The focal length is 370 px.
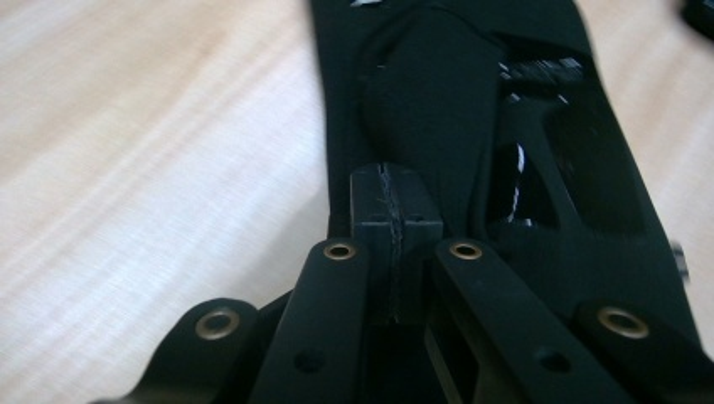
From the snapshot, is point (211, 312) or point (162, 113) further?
point (162, 113)

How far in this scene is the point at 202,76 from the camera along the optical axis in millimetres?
128

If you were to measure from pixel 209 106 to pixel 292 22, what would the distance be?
45mm

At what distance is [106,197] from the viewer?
0.115m

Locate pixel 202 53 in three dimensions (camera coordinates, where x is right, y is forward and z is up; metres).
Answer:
(-0.056, 0.131, 0.054)

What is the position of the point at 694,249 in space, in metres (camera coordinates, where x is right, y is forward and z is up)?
(0.109, 0.118, -0.015)

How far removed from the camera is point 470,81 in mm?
118

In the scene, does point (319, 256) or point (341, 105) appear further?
point (341, 105)

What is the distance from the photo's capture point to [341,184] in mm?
108

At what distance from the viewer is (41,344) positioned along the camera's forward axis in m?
0.101

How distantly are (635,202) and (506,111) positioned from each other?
0.045 m

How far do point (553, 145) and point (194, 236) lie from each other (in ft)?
0.371

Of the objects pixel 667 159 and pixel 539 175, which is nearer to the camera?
pixel 539 175

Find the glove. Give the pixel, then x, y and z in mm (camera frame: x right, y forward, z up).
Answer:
(438, 108), at (25, 113, 29)

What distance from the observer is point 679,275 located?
9.9 centimetres

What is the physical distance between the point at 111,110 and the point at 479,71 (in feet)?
0.407

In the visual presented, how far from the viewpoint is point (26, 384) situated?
0.323 feet

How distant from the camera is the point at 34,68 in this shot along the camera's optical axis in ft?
0.414
